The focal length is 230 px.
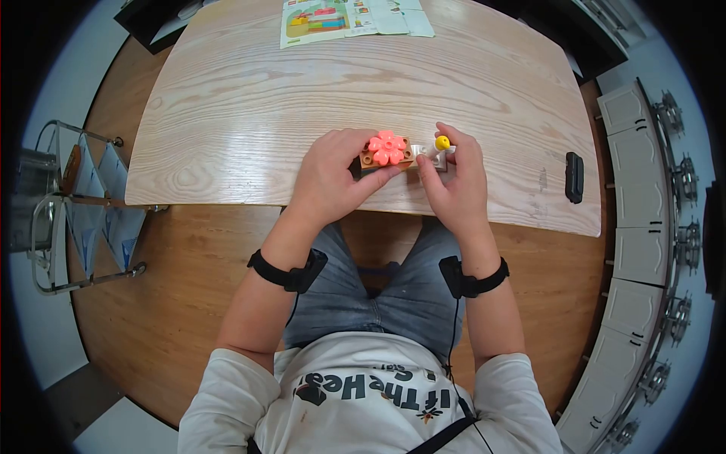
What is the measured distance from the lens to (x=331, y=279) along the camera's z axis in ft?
1.578

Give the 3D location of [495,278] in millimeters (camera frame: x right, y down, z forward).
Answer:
(182, 54, 291)

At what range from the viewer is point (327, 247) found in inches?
20.09

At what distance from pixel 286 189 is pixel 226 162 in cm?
11.5

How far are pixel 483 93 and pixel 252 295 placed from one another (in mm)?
482

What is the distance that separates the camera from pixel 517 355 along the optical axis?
27.3 centimetres

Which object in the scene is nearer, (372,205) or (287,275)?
(287,275)

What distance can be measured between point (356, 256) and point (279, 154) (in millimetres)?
848

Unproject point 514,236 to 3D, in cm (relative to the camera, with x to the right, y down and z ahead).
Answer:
(82.3, -1.7, 111.2)

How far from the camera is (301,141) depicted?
1.009 ft

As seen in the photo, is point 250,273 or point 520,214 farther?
point 520,214

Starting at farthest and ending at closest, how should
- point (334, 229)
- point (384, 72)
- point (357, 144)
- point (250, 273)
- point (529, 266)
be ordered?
point (529, 266)
point (334, 229)
point (384, 72)
point (250, 273)
point (357, 144)

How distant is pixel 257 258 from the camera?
10.87 inches

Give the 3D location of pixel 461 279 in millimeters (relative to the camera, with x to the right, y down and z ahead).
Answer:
(144, 60, 330)

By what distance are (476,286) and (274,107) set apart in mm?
404

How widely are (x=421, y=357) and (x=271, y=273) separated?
0.275 m

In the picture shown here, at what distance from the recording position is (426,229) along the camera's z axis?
584 millimetres

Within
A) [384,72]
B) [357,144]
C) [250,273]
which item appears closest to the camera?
[357,144]

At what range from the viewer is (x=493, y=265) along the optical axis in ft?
0.931

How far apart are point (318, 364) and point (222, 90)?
0.483 metres

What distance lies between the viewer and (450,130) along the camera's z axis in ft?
0.814

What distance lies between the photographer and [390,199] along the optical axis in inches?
12.42
